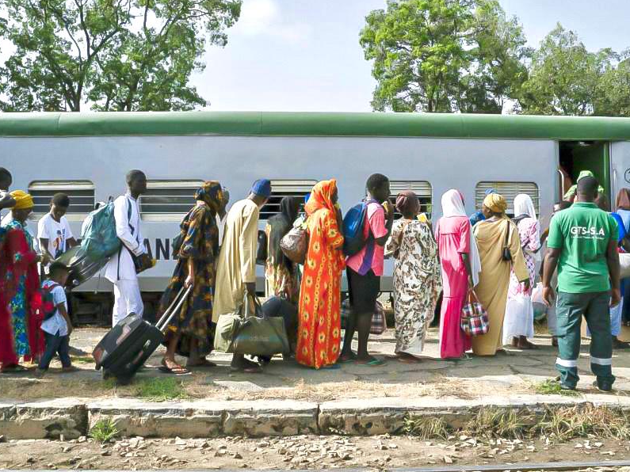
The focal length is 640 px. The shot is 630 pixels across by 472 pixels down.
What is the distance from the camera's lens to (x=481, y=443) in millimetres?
4128

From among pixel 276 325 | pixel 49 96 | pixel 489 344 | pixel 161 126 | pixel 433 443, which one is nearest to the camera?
pixel 433 443

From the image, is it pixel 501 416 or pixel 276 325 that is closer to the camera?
pixel 501 416

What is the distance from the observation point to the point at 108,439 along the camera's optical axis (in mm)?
4093

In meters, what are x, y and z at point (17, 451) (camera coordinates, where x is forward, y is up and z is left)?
(3.93, -1.35, 1.86)

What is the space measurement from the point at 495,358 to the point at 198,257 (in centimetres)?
300

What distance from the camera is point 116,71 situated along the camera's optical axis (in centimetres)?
2029

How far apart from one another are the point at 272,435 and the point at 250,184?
14.6 ft

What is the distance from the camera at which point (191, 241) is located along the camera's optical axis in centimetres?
520

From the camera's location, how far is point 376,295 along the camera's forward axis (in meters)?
5.60

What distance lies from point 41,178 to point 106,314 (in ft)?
6.54

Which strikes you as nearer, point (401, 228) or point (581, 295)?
point (581, 295)

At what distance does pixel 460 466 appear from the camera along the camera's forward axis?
146 inches

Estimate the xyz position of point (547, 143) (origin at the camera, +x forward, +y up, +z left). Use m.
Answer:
(8.51, 1.22, -3.09)

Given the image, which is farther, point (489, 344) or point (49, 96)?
point (49, 96)

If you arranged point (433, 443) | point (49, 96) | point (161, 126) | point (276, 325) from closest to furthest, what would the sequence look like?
point (433, 443)
point (276, 325)
point (161, 126)
point (49, 96)

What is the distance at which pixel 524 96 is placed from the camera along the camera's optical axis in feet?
84.1

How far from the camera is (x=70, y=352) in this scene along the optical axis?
6332mm

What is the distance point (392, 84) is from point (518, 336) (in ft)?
61.8

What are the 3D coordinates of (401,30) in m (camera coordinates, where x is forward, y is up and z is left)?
(24.53, 7.90, -3.31)

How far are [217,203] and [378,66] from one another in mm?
21551

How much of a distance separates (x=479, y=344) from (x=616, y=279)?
5.33ft

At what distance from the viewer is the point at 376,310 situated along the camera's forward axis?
602 centimetres
